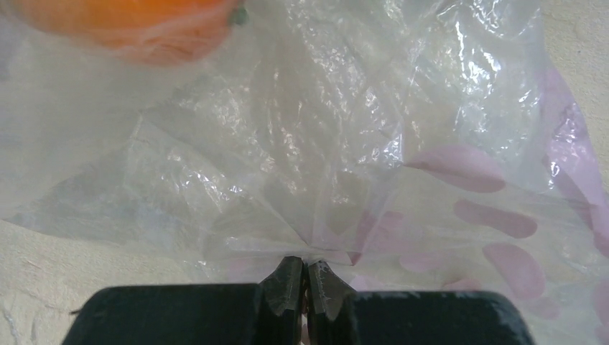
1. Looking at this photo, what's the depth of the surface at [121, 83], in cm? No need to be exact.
Measured from the camera, the surface at [121, 83] is 17cm away.
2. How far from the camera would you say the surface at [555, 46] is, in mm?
Seen from the camera, the surface at [555, 46] lies at a depth of 164mm.
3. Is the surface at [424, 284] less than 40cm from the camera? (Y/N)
Y.
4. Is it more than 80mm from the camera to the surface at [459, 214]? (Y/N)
Y.
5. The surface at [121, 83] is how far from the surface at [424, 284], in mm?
The actual distance between the surface at [424, 284] and the surface at [121, 83] is close to 199mm.
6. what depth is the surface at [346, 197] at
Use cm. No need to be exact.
Measured from the camera, the surface at [346, 197] is 17cm away.
